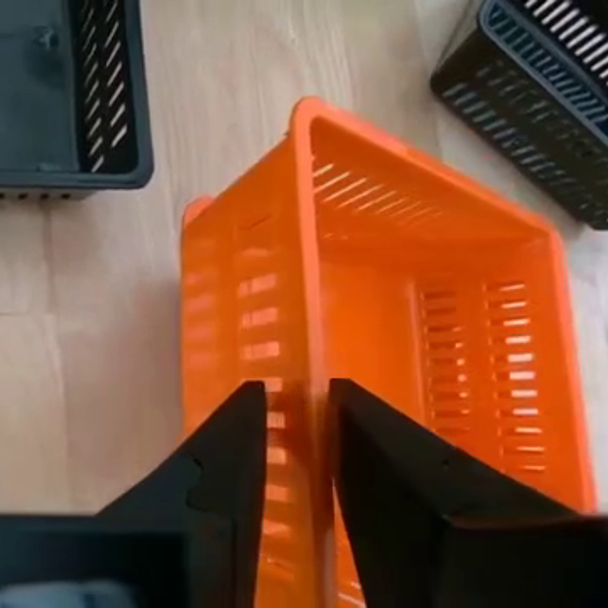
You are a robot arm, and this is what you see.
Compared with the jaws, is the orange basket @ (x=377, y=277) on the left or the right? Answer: right
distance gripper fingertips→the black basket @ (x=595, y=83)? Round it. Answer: 32 cm
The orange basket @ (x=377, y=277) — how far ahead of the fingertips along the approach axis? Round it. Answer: 12 cm
